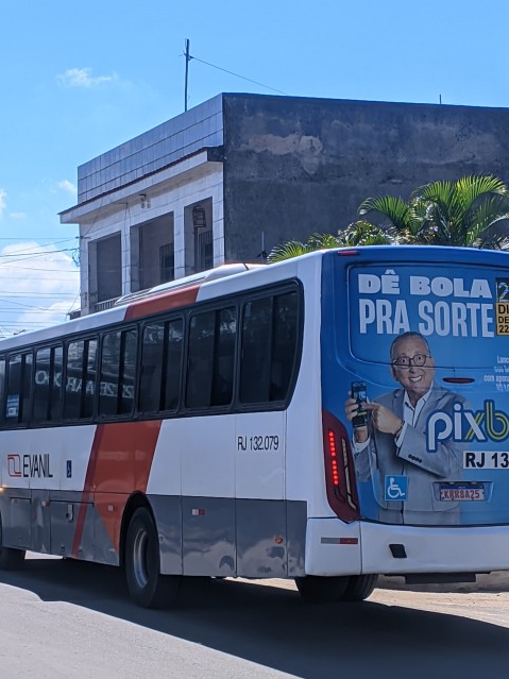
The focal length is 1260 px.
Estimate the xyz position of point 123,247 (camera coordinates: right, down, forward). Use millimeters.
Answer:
(-4080, -2883, 39373)

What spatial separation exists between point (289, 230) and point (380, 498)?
2512 cm

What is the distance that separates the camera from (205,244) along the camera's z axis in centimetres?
3613

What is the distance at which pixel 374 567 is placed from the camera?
33.8 feet

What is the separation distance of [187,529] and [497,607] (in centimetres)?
381

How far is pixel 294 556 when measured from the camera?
10588mm

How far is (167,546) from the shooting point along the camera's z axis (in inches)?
513

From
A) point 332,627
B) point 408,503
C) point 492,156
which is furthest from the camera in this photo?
point 492,156

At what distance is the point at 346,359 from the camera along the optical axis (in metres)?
10.6

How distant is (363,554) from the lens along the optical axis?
1031 centimetres

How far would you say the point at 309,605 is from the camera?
14.2 m

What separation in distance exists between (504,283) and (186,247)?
979 inches

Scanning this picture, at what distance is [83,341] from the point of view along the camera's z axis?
625 inches

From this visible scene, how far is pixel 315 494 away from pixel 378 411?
2.91 feet

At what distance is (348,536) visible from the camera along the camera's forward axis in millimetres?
10304

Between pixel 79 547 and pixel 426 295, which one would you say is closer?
pixel 426 295

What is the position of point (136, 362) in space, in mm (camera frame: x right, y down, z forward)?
(-1344, 267, 14321)

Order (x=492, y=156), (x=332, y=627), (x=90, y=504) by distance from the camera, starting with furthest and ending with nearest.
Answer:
(x=492, y=156) → (x=90, y=504) → (x=332, y=627)

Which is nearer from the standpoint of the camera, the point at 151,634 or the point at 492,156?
the point at 151,634

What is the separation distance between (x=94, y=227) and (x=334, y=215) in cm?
939

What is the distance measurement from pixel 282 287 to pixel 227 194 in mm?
23226

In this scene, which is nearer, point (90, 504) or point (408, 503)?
point (408, 503)

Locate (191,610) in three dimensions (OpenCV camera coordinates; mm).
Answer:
(-696, 3005, 13844)
